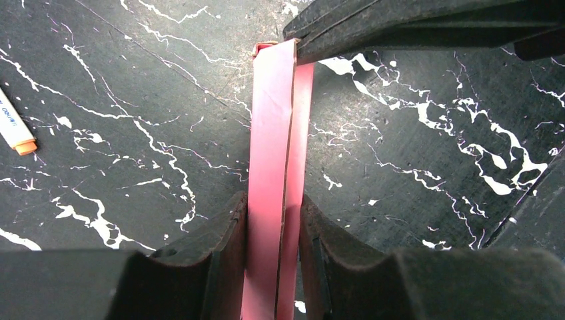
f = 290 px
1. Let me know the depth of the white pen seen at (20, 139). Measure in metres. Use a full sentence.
From the lens, the white pen seen at (20, 139) is about 0.179 m away.
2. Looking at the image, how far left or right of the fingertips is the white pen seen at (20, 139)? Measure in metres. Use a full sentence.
To line the gripper up with the white pen seen at (20, 139), it needs to move 0.159 m to the left.
